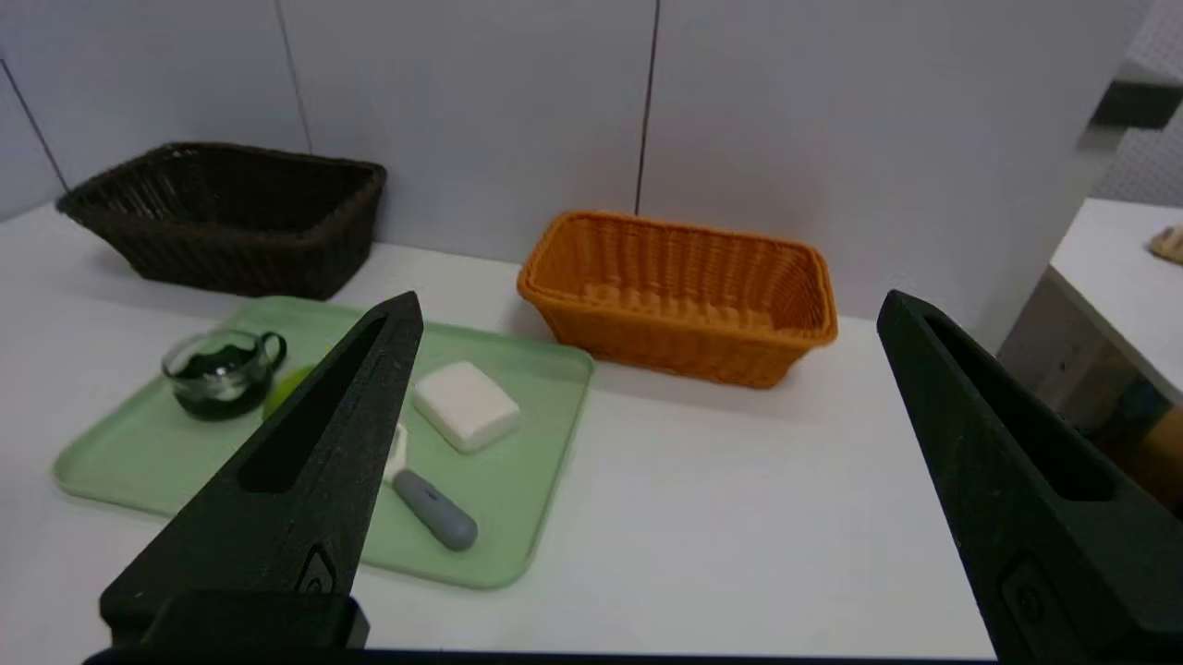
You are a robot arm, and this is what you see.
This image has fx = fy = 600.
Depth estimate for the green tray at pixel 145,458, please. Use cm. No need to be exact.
approximately 47 cm

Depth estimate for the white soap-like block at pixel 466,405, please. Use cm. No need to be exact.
approximately 51 cm

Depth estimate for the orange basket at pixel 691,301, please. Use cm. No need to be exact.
approximately 69 cm

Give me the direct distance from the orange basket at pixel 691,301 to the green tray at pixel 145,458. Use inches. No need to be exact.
approximately 21 in

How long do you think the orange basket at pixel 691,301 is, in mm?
approximately 288 mm

